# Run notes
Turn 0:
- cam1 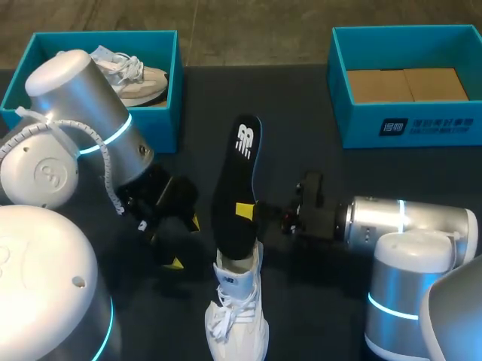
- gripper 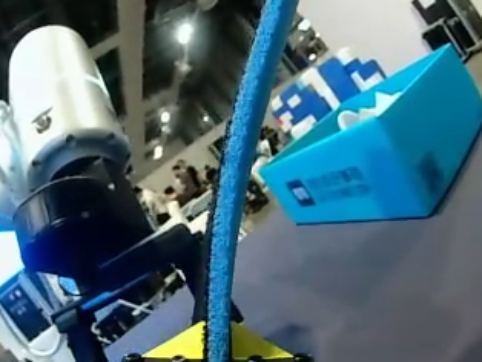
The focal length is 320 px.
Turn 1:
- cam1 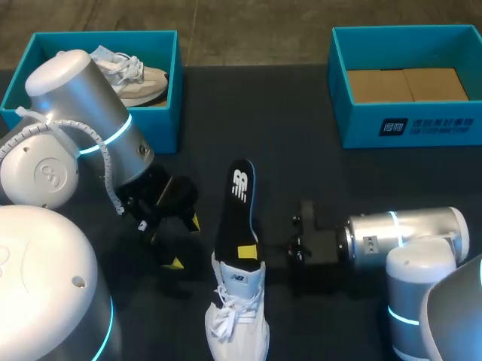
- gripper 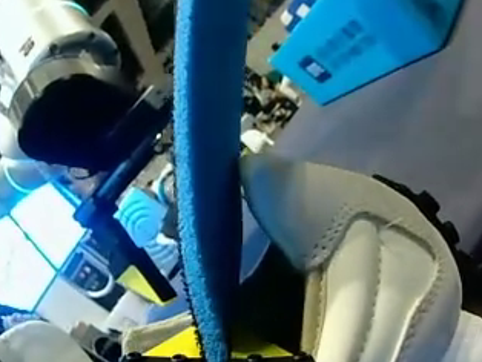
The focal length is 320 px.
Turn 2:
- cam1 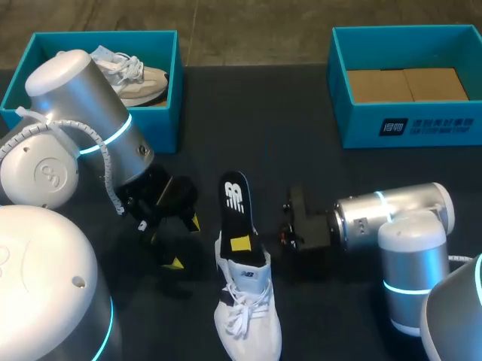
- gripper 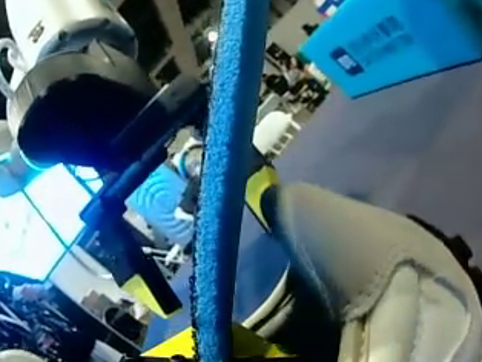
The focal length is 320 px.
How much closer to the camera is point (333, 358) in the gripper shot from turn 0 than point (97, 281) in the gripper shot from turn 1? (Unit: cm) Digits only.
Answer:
397
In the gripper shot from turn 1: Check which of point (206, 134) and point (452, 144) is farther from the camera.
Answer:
point (452, 144)
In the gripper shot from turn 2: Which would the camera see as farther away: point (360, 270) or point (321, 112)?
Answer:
point (321, 112)
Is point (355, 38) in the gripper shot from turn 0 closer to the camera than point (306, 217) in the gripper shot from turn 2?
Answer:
nope
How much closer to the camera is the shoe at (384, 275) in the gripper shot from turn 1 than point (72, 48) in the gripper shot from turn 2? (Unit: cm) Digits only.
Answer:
12
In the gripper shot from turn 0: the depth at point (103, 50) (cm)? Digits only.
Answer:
573
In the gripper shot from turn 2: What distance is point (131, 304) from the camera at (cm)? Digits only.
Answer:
371
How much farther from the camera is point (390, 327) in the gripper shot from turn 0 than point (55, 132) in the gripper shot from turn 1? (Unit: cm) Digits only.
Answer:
7
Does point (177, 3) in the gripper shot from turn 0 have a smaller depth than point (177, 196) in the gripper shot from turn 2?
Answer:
nope
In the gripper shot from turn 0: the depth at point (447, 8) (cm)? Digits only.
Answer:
422
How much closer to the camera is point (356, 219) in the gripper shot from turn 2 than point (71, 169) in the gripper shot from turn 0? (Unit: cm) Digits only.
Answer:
14
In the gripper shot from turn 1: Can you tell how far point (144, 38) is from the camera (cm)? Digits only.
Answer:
676
